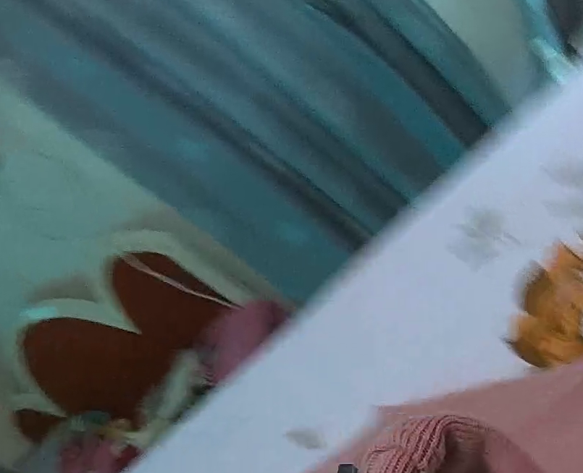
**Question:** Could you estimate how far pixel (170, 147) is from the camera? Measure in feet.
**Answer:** 4.5 feet

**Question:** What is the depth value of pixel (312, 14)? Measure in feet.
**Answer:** 3.8 feet

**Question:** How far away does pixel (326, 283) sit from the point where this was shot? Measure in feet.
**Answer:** 5.0 feet

